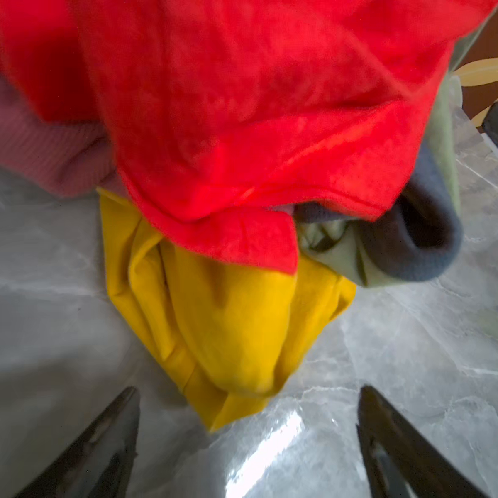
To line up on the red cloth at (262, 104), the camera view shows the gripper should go up.
